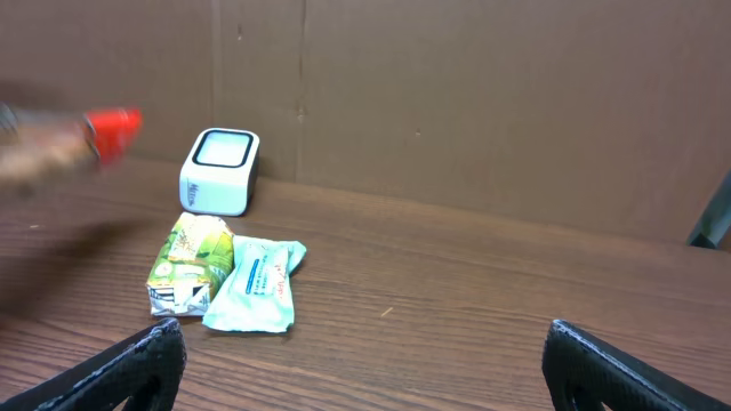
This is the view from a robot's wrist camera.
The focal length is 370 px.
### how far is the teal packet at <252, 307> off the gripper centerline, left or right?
left: 98 mm

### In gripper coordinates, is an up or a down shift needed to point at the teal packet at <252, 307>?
down

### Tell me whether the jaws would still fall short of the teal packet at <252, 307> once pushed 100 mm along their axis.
yes

